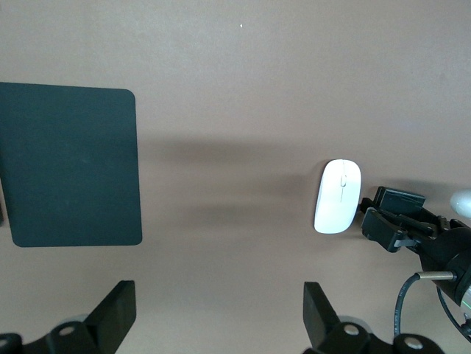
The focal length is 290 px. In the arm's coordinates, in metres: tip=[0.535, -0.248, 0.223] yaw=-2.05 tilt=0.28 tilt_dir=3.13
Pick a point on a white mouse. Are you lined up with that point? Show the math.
White mouse: pixel (341, 182)
Going straight down, the gripper lands at: (207, 171)
Gap right in the image ~ 0.179 m
Gap up in the image ~ -0.020 m
Image right, in the arm's axes = (cos(yaw), sin(yaw)) = (cos(-2.05), sin(-2.05)) = (-0.461, -0.887)
Image up, in the arm's axes = (-sin(yaw), cos(yaw)) = (0.887, -0.461)
Move = gap right * image right + gap up * image up = 0.179 * (-0.461, -0.887) + (-0.020) * (0.887, -0.461) = (-0.100, -0.150) m
New position = tip + move = (0.535, -0.248) + (-0.100, -0.150) = (0.435, -0.398) m
Length of the move = sqrt((-0.100)**2 + (-0.150)**2) = 0.180 m
Lined up (within 0.02 m)? 0.180 >= 0.02, so no
